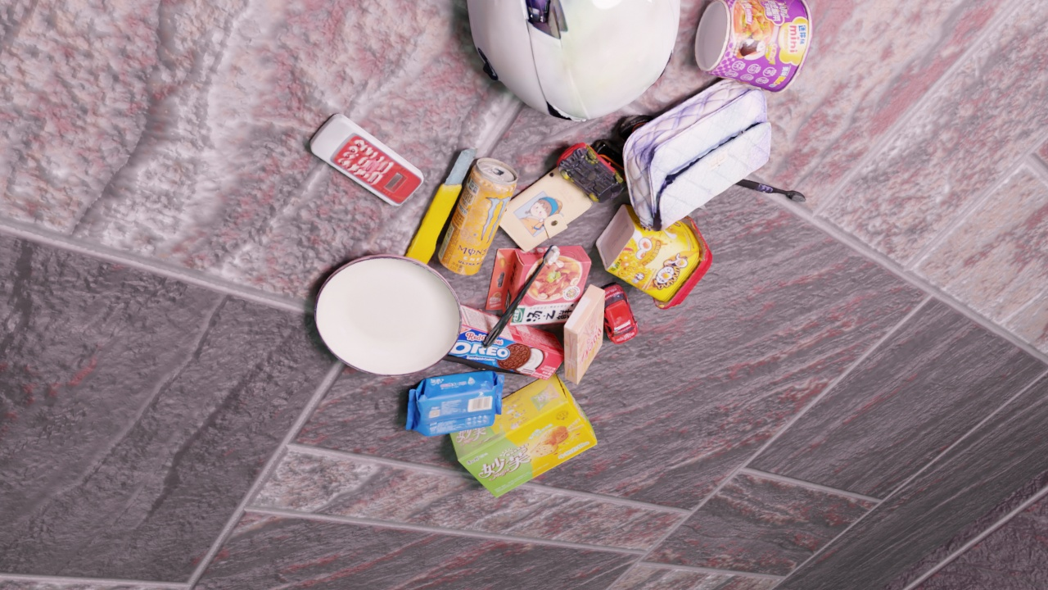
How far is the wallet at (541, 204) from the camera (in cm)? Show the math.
Edge pixels: (510, 238), (574, 183)
True size across the view ≈ 11.1 cm
Apparent size = √((574 − 510)² + (238 − 183)²) = 84 px
Focal length ≈ 750 px
Depth = focal length × true size ÷ apparent size = 750 × 11.1 ÷ 84 = 99.1 cm
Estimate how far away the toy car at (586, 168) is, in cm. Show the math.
Edge pixels: (565, 150), (618, 193)
True size across the view ≈ 8.7 cm
Apparent size = √((618 − 565)² + (193 − 150)²) = 68 px
Depth = focal length × true size ÷ apparent size = 750 × 8.7 ÷ 68 = 96.0 cm
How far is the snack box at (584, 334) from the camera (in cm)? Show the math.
Edge pixels: (586, 289), (581, 379)
True size across the view ≈ 13.4 cm
Apparent size = √((586 − 581)² + (379 − 289)²) = 90 px
Depth = focal length × true size ÷ apparent size = 750 × 13.4 ÷ 90 = 111.7 cm
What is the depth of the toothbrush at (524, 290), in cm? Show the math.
Edge pixels: (556, 246), (483, 348)
True size across the view ≈ 17.1 cm
Apparent size = √((556 − 483)² + (348 − 246)²) = 125 px
Depth = focal length × true size ÷ apparent size = 750 × 17.1 ÷ 125 = 102.6 cm
